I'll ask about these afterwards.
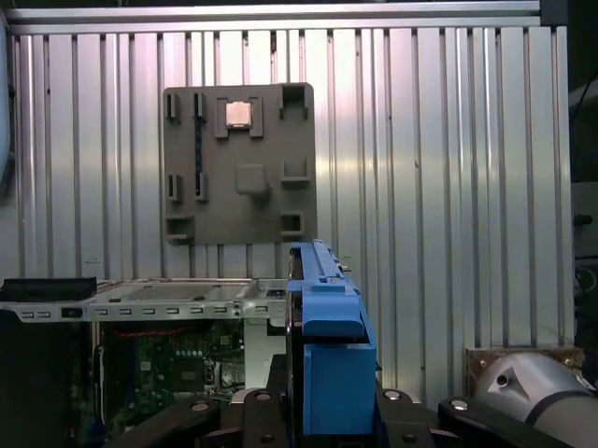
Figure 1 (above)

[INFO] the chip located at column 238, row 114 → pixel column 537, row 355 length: 20.4 inches.
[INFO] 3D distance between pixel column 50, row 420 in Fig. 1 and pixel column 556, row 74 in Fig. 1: 32.1 inches.
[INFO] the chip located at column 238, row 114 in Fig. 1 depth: 19.6 inches.
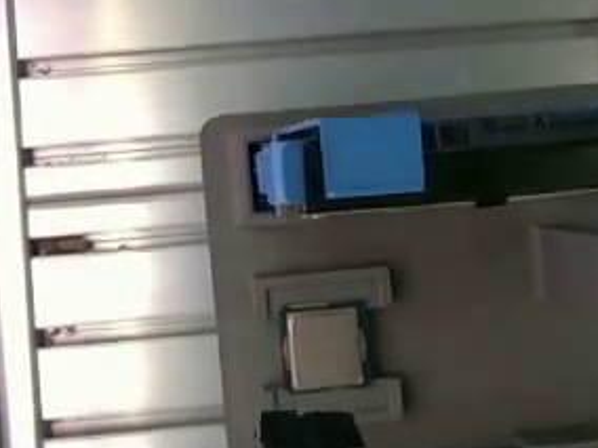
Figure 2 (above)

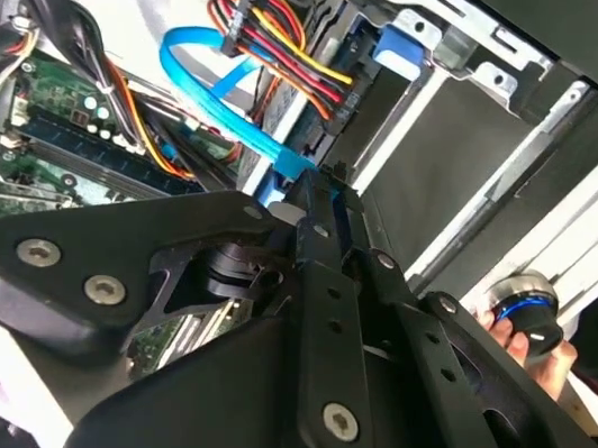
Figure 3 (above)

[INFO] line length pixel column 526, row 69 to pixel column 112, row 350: 6.1 inches.
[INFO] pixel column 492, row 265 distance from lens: 7.4 inches.
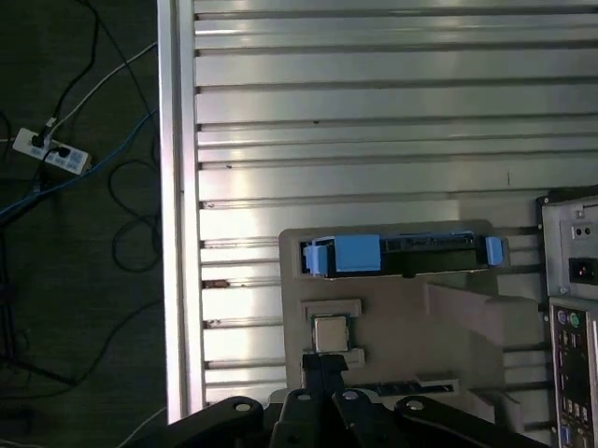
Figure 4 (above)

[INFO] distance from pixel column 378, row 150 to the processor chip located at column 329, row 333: 7.5 inches.
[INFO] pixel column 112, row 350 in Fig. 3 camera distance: 2.7 inches.
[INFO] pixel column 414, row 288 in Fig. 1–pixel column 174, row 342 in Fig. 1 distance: 13.2 inches.
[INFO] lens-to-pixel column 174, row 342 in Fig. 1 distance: 19.4 inches.
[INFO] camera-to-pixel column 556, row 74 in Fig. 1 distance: 20.6 inches.
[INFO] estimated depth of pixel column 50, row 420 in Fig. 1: 17.7 inches.
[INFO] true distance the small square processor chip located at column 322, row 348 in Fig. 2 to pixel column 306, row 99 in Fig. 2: 4.3 inches.
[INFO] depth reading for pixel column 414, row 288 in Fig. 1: 20.4 inches.
